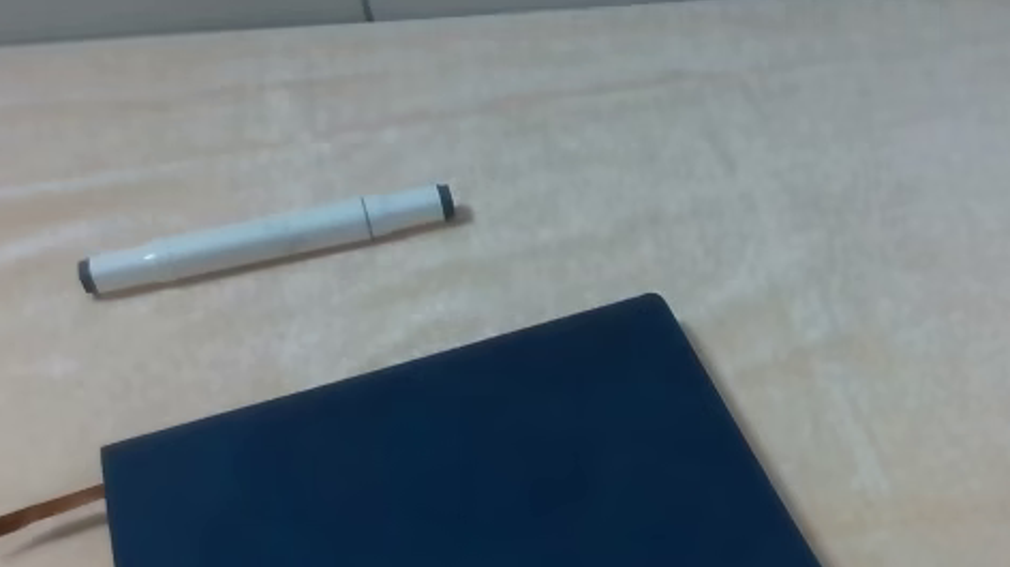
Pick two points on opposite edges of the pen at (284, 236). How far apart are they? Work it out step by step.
Actual size ≈ 14.9 cm
Edge pixels: (79, 280), (454, 201)
Apparent size = sqrt((454 - 79)^2 + (280 - 201)^2) = 383 px
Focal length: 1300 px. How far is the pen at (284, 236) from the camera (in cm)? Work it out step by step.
Distance = focal length * actual size / apparent size = 1300 * 14.9 / 383 = 50.6 cm
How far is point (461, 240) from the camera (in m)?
0.54
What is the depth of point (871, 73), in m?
0.61
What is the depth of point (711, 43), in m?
0.63
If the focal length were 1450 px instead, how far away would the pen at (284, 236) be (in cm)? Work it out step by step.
Distance = focal length * actual size / apparent size = 1450 * 14.9 / 383 = 56.4 cm
